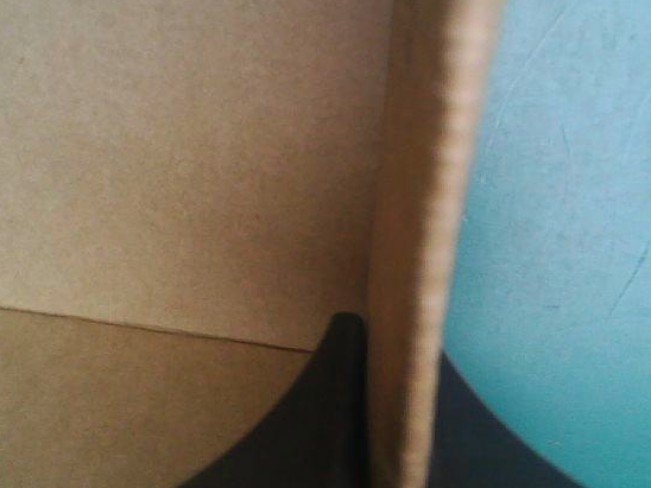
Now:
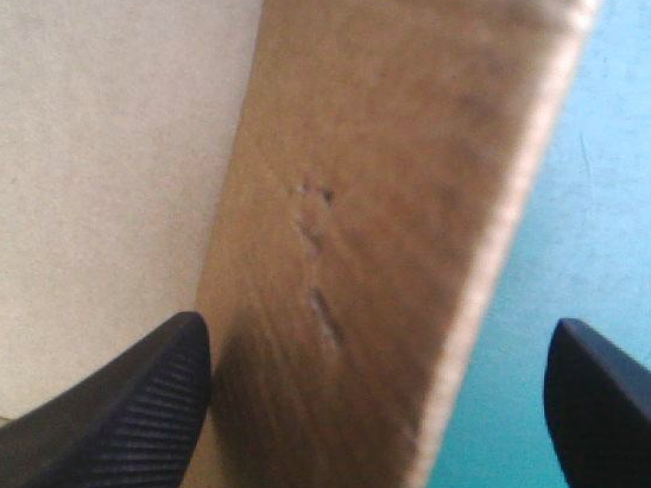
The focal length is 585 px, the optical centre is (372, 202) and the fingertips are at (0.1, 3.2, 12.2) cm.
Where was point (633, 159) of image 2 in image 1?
[602, 145]
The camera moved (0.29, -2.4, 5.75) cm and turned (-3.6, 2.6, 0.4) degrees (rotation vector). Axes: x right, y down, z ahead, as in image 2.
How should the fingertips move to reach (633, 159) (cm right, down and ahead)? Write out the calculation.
Match in image 1: (602, 145)
Lens distortion: small
Without the rotation = (602, 145) rotated by (3.6, -2.6, -0.4) degrees = (573, 107)
Disparity in x = 573 - 633 = -60 px
Pixels from centre = 573 - 372 = 201 px
Depth = (focal length * move right - pixels from centre * move ahead) / disparity = (585 * 0.29 - 201 * 5.75) / (-60) = (169.65 - 1155.75) / (-60) = -986.1 / (-60) = 16.4 cm
Right of the camera = (x - centre x) * depth / focal length = (633 - 372) * 16.4 / 585 = 7.3 cm
Down from the camera = (y - centre y) * depth / focal length = (159 - 202) * 16.4 / 585 = -1.2 cm
From the fingertips = (right, down, depth) - fingertips = (7.3, -1.2, 16.4) - (0.1, 3.2, 12.2) = (7.2, -4.4, 4.2) cm
Between the fingers? no
